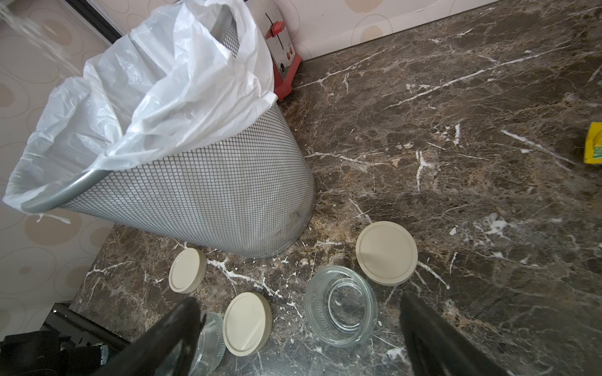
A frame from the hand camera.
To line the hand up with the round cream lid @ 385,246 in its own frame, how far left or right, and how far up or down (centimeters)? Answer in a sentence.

Aligning the claw with the round cream lid @ 385,246 in the end effector's frame takes 11.6 centimeters right and 11.0 centimeters down.

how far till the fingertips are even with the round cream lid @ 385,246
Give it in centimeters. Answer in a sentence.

The approach depth from the fingertips to the round cream lid @ 385,246 is about 16.4 centimeters.

